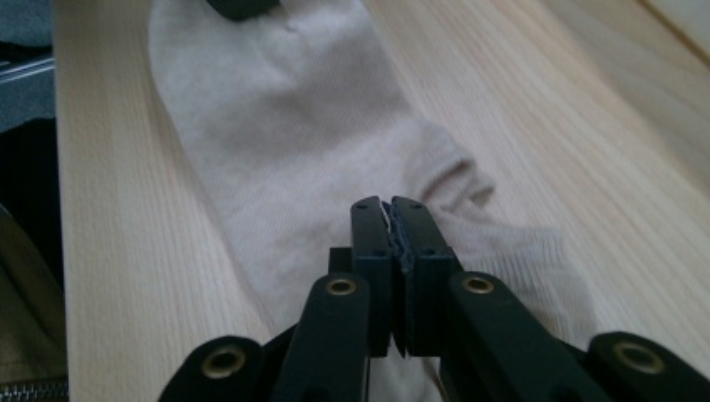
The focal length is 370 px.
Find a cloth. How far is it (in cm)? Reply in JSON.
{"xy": [307, 138], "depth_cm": 12.5}
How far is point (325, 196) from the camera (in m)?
0.113
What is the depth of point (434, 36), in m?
0.167
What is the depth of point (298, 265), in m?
0.105
